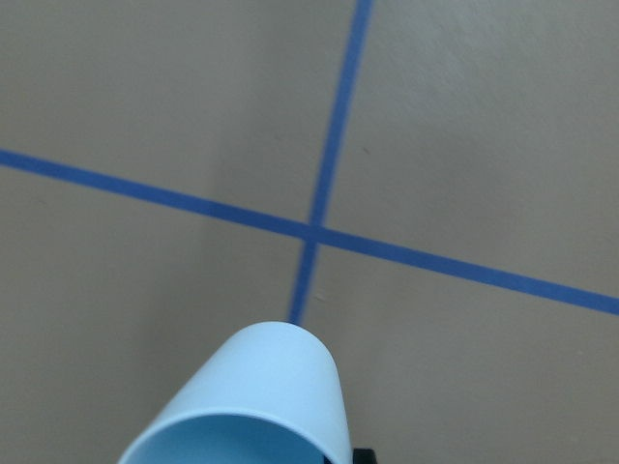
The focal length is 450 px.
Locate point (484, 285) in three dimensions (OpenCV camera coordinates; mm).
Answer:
(110, 35, 281)

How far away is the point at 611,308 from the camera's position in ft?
0.908

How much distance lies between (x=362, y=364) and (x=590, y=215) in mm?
170

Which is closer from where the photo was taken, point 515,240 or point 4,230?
point 515,240

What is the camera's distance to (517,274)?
0.917ft

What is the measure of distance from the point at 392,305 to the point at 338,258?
1.79 inches

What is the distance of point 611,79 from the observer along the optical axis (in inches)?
10.66

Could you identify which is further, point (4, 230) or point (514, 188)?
point (4, 230)

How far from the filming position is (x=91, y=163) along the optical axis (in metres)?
0.294

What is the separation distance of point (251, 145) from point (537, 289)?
7.94 inches

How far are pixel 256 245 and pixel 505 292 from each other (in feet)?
0.526

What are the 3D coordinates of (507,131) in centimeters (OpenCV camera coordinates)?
(12.2, -6.1, 27.6)

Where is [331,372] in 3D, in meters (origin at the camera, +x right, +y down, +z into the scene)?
(0.007, 0.049, 0.154)

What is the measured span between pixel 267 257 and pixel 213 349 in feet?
0.232

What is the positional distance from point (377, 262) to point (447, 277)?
0.147 ft

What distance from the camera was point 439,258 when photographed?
28.2 cm

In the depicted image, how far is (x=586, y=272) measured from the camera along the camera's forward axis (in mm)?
277

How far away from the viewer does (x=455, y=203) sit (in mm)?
280

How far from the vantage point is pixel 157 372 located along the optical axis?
11.69 inches

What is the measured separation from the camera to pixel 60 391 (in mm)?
302
